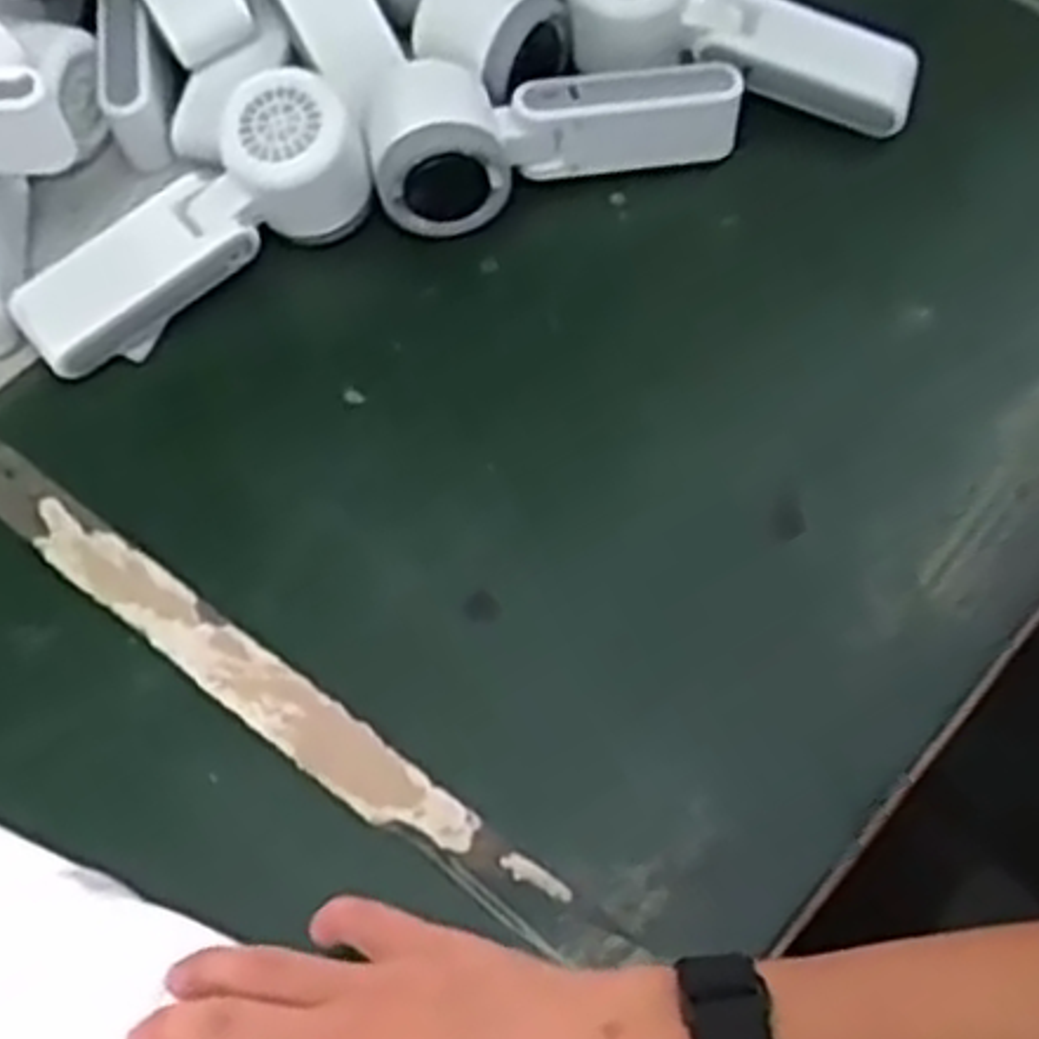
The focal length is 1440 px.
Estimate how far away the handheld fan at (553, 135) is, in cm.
65.7
